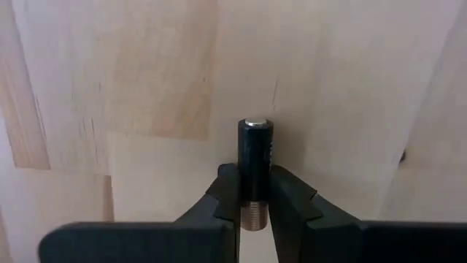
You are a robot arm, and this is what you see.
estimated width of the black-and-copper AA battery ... 1.1 centimetres
